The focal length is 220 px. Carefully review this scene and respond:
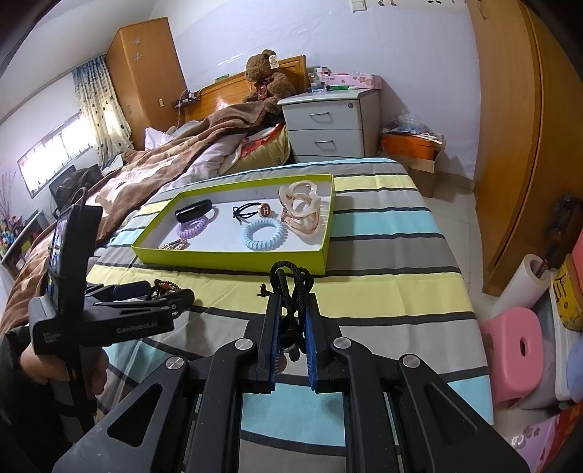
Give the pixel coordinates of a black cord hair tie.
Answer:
[291,287]

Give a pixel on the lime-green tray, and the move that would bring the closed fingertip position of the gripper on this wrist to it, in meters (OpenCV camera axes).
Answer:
(233, 260), offset (-0.059, -0.020, 0.094)

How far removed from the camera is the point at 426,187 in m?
1.03

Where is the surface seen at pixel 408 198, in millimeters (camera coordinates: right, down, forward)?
(163, -64, 275)

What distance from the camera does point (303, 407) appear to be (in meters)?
0.13

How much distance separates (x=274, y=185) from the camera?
1.070 feet

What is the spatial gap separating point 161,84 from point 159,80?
50mm

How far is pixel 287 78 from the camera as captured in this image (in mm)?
1003

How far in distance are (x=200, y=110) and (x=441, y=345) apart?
2.34m

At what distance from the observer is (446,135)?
0.95 meters

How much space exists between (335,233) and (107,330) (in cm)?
24.1

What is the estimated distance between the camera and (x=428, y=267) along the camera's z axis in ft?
0.61

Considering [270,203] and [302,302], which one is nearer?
[302,302]

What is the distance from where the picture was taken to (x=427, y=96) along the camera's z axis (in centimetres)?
87.4

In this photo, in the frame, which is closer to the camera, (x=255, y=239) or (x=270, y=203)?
(x=255, y=239)

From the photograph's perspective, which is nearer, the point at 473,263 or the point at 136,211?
the point at 136,211

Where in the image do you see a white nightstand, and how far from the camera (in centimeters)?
[328, 123], 89.9 centimeters

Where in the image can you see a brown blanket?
(175,156)

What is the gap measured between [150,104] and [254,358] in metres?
2.45

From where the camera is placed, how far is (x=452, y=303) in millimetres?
153

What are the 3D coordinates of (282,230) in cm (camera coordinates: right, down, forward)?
(-0.9, -1.6, 26.3)

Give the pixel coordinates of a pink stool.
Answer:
(517, 342)

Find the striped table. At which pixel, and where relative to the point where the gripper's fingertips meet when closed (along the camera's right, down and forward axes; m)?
[382, 291], offset (0.080, 0.005, 0.054)
